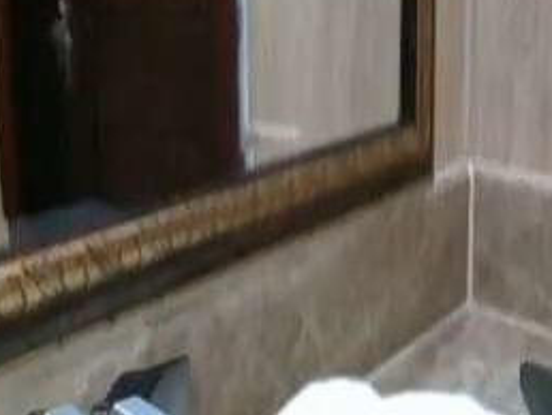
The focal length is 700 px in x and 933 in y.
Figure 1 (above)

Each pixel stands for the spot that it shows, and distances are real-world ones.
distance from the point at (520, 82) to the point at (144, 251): 43 cm
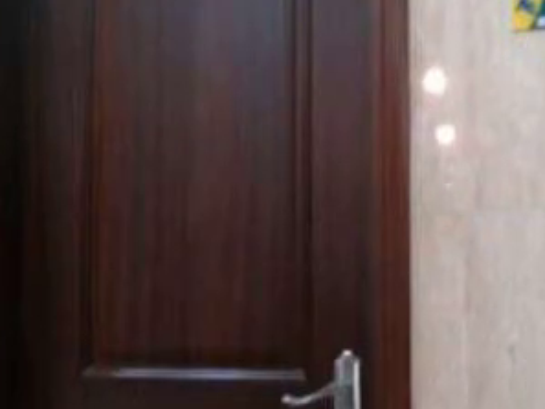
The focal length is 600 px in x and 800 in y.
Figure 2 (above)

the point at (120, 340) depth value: 110 cm
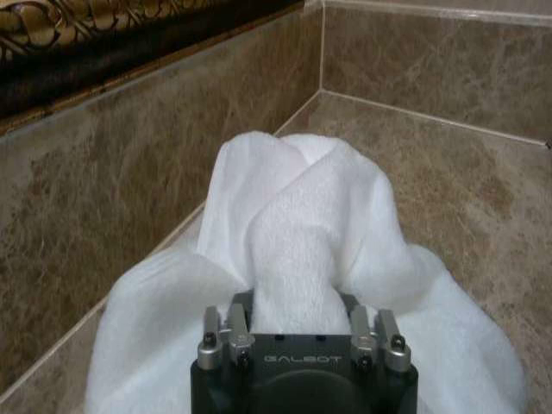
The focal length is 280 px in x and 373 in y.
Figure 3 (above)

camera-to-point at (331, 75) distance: 50 cm
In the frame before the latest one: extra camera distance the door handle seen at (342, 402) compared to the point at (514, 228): 14 cm
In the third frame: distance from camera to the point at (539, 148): 37 cm
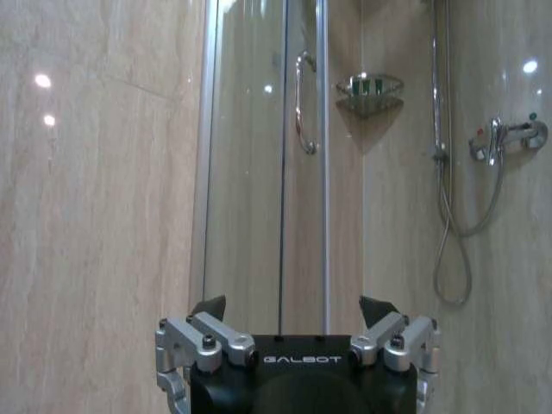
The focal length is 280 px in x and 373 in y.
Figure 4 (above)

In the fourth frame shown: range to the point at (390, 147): 125 cm
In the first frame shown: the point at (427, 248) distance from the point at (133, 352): 33 cm
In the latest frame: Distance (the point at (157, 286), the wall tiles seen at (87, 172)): 27 cm
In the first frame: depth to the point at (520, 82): 69 cm
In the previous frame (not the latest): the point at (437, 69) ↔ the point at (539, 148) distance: 15 cm
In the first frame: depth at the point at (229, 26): 96 cm
